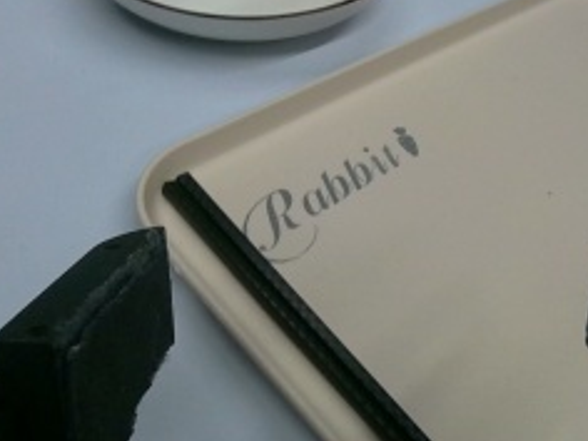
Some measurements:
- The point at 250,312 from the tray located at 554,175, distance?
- approximately 16.0 centimetres
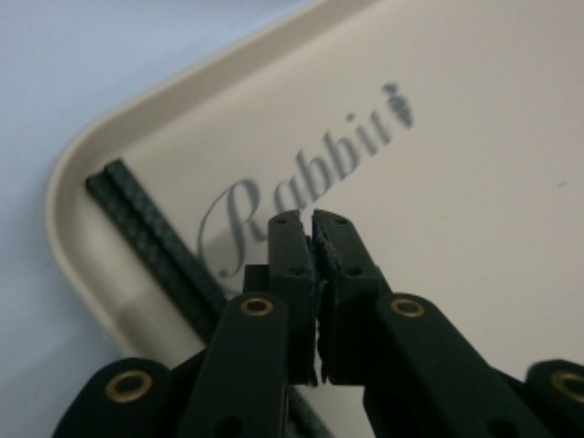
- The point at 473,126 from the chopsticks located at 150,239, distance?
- approximately 13.1 centimetres
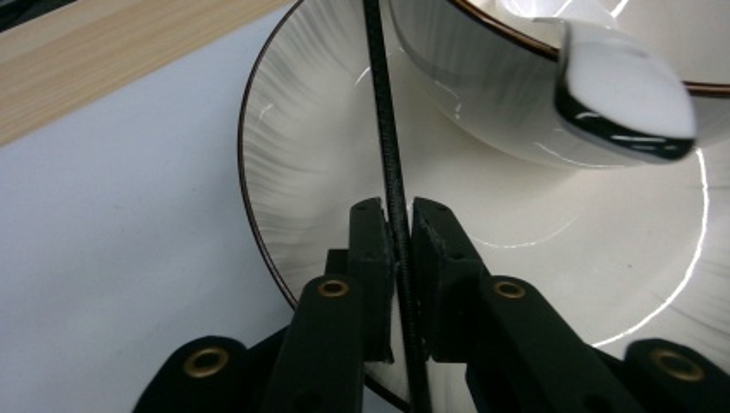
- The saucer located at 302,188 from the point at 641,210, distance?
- approximately 11.8 centimetres
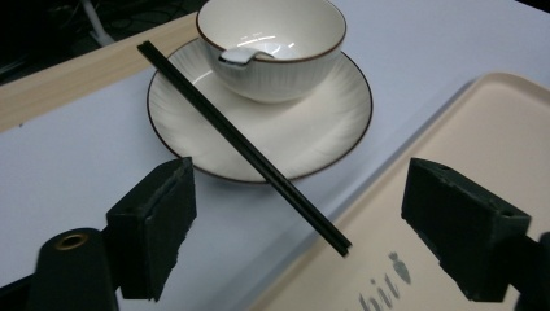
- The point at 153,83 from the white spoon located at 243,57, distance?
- approximately 10.5 centimetres
